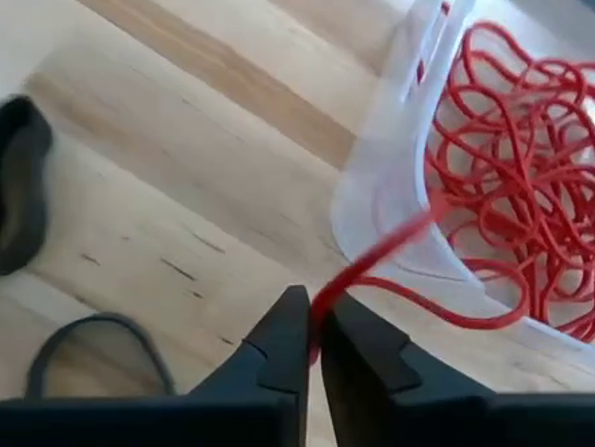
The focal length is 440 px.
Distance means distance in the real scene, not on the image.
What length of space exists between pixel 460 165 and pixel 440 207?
0.021m

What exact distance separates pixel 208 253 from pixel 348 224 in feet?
0.177

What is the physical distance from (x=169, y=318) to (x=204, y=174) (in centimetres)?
5.2

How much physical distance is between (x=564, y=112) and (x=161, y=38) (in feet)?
0.554

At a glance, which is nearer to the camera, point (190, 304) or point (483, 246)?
point (190, 304)

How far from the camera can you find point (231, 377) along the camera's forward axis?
0.201 ft

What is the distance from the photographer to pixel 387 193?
170 mm

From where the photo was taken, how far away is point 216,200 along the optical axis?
0.521ft

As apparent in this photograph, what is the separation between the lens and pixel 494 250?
18.2cm

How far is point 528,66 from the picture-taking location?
192 millimetres

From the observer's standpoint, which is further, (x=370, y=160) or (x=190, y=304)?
(x=370, y=160)

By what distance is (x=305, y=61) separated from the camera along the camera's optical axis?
0.572ft

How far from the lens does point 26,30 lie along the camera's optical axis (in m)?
0.149

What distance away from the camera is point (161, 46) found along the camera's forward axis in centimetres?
16.1

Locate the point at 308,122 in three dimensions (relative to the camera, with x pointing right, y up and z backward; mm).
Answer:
(4, 39, -172)

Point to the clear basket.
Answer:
(383, 188)

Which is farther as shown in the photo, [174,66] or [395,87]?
[395,87]

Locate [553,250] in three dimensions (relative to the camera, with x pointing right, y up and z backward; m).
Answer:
(0.099, -0.011, -0.174)
